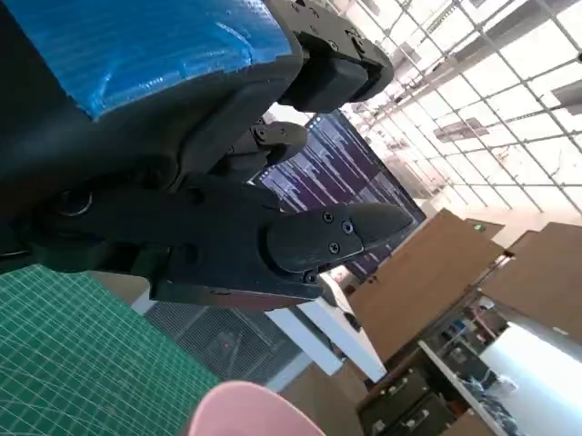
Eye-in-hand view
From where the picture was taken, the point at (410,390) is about 2.44 m away.
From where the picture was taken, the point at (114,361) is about 0.29 m away.
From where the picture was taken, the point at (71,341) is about 0.27 m away.
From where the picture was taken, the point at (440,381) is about 2.37 m away.
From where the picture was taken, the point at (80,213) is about 0.06 m away.
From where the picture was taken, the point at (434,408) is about 2.24 m away.
